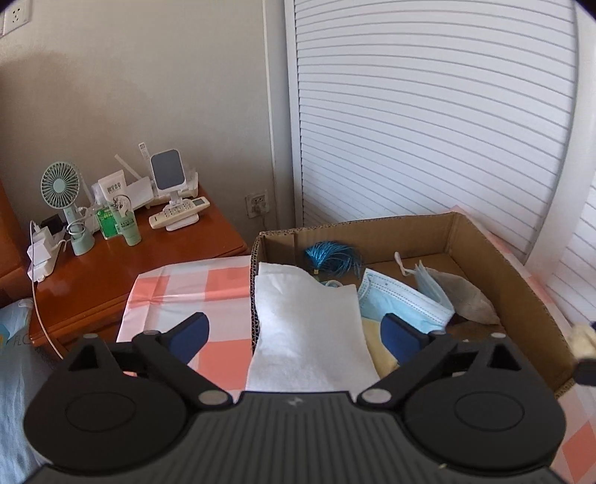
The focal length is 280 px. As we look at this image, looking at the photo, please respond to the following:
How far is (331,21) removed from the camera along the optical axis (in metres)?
0.50

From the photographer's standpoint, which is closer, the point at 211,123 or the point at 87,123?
the point at 87,123

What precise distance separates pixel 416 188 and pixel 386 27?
13.82 inches

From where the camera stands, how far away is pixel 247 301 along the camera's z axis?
311mm

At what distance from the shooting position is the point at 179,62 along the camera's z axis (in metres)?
0.58

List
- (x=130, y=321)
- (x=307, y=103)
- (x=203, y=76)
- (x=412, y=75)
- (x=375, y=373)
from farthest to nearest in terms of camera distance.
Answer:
(x=307, y=103), (x=203, y=76), (x=412, y=75), (x=130, y=321), (x=375, y=373)

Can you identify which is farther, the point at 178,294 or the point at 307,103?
the point at 307,103

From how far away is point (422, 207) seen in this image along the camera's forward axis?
1.759 ft

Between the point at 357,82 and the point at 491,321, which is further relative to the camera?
the point at 357,82

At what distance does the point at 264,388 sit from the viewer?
0.15 m

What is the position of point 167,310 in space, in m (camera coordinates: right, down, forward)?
(-0.151, 0.071, 0.301)

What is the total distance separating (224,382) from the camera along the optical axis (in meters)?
0.23

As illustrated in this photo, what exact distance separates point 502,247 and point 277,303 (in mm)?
388

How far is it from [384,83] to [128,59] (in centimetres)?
63.5

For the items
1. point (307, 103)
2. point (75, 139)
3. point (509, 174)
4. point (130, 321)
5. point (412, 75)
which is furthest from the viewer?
point (307, 103)

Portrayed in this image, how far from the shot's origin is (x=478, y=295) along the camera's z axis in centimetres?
21.5

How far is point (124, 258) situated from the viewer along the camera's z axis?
0.47 meters

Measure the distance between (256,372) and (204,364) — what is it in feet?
0.39

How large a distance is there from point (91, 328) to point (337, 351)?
44.7cm

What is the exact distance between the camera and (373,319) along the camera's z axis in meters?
0.23

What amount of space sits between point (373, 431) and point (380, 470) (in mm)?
11

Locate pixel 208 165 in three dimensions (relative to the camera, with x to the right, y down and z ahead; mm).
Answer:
(-264, -261, 800)

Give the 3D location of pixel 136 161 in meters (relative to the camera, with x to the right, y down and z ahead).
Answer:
(-0.441, -0.250, 0.660)
